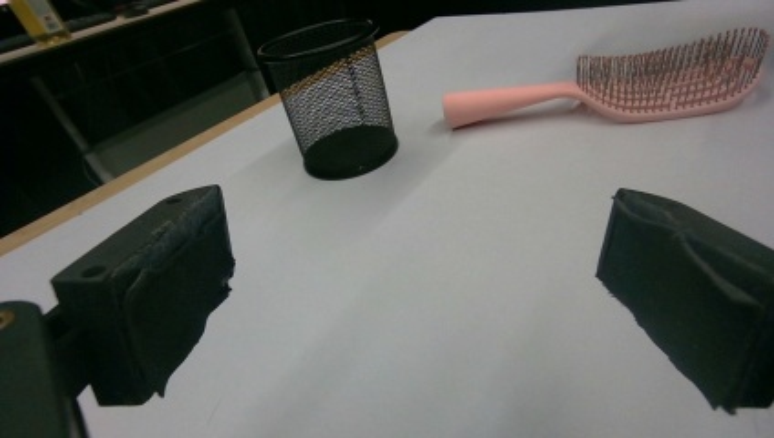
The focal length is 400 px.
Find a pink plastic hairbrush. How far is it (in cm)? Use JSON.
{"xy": [689, 79], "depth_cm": 31.3}
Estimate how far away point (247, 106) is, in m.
1.89
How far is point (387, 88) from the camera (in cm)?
46.1
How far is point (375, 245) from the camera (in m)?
0.24
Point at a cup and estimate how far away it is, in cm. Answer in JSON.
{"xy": [318, 59], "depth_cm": 25.8}
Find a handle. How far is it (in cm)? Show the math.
Location: (471, 106)
Opposite edges: (443, 112), (576, 85)
Apparent size = √((576 − 443)² + (112 − 85)²) = 136 px
True size ≈ 10.8 cm
Distance = focal length × true size / apparent size = 400 × 10.8 / 136 = 31.8 cm
